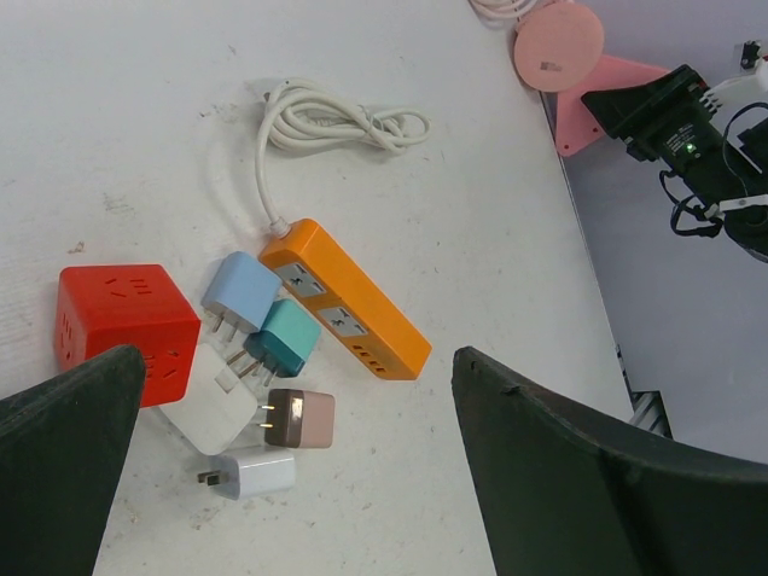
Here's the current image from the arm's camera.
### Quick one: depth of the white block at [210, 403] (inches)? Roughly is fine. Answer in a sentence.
The white block at [210, 403] has a depth from the camera of 14 in.

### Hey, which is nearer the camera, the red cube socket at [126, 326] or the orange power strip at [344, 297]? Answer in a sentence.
Measured from the camera, the closer of the red cube socket at [126, 326] and the orange power strip at [344, 297] is the red cube socket.

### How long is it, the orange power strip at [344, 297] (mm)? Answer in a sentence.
Lengthwise, the orange power strip at [344, 297] comes in at around 157 mm.

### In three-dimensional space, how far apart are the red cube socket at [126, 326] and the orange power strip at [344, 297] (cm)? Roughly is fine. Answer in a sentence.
Measured in 3D, the distance from the red cube socket at [126, 326] to the orange power strip at [344, 297] is 18 cm.

